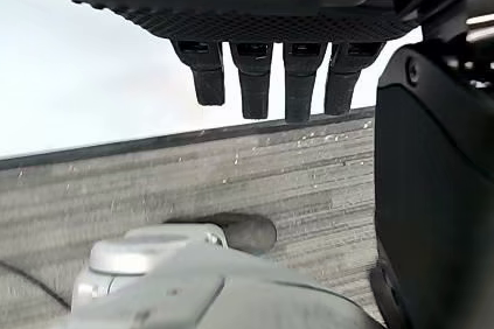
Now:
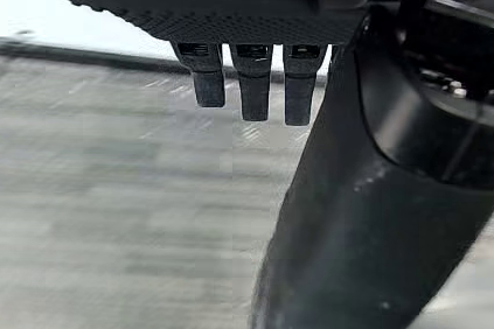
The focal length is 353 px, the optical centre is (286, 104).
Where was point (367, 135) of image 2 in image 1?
on the gripper
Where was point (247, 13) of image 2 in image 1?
on the gripper
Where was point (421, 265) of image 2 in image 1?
on the gripper
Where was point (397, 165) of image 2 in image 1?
on the gripper
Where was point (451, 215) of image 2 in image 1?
on the gripper
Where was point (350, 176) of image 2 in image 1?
on the gripper
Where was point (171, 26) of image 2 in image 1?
on the gripper
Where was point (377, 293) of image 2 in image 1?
on the gripper
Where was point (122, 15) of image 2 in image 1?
on the gripper
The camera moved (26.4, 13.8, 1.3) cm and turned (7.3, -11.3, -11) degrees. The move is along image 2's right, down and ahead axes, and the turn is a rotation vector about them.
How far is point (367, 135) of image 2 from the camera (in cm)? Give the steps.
In image 1: it moves with the camera, so can't triangulate
Depth ≈ 6.0 cm
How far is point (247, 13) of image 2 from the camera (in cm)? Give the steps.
In image 1: it moves with the camera, so can't triangulate
Depth ≈ 6.9 cm
